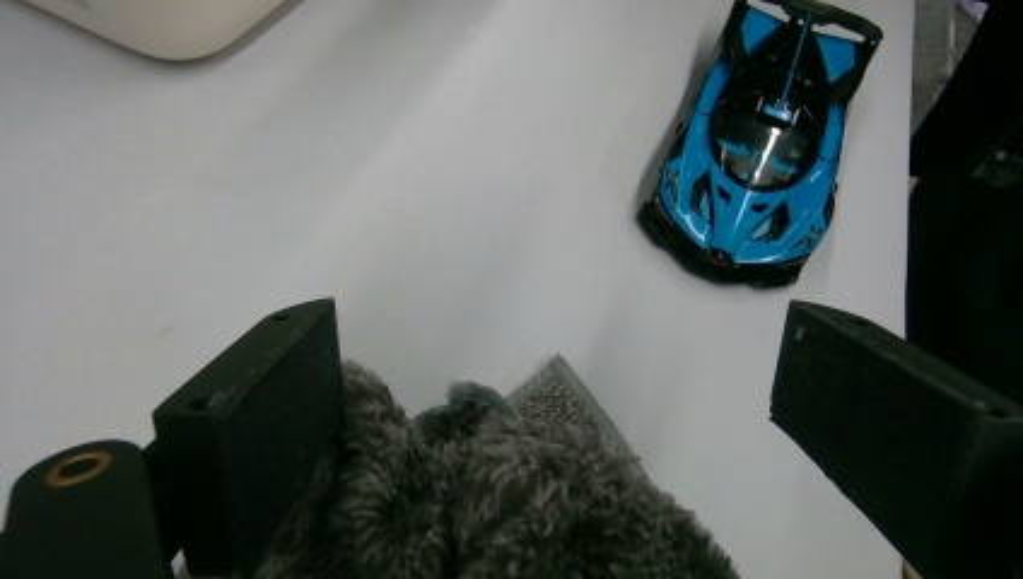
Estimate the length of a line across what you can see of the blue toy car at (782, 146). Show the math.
Actual size: about 6.3 cm
Edges: (693, 106), (836, 171)
Size in the image = sqrt((836 - 693)^2 + (171 - 106)^2) = 157 px
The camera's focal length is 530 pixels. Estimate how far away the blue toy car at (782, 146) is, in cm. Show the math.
Depth = focal length * actual size / size in the image = 530 * 6.3 / 157 = 21.3 cm
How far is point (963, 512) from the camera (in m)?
0.063
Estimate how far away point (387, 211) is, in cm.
21.5
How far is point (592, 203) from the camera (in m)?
0.223
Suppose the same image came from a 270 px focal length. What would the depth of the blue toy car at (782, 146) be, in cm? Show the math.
Depth = focal length * actual size / size in the image = 270 * 6.3 / 157 = 10.8 cm
